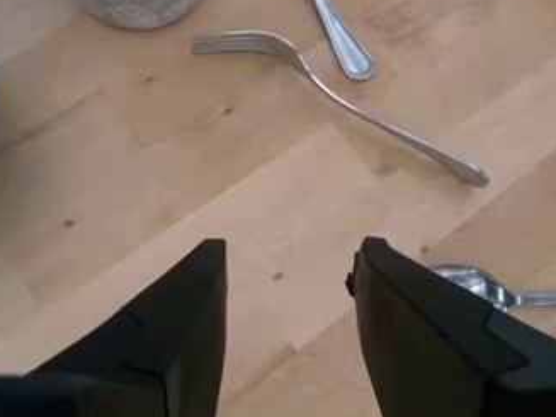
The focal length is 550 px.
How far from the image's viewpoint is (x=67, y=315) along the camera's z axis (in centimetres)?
28.5

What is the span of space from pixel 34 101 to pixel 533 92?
31.1 cm

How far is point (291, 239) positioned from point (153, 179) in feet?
0.279

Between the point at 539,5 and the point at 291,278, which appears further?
the point at 539,5

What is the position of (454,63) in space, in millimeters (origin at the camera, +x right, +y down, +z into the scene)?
(113, -94, 358)

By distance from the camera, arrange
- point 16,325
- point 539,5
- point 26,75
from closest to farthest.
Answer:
point 16,325
point 26,75
point 539,5

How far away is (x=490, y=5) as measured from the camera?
0.375 metres

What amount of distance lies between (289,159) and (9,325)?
0.178 meters

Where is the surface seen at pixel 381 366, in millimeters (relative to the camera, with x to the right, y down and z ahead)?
(17, 26, 95)

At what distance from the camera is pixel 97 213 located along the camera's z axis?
30.1 cm

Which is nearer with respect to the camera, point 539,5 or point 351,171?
point 351,171

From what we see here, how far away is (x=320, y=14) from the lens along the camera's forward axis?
0.350 meters

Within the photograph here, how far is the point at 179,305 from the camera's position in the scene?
3.01 inches

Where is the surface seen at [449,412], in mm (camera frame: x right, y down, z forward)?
(21, 26, 72)

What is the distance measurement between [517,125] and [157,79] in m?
0.226

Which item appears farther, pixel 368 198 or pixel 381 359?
pixel 368 198

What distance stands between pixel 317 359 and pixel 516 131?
188 millimetres

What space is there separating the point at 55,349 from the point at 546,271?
27.5cm

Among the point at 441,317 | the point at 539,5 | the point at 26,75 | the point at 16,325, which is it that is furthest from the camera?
the point at 539,5

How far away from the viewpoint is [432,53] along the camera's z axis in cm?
35.8

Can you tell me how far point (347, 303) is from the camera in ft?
1.009

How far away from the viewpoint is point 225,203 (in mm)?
313

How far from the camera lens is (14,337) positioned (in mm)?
278
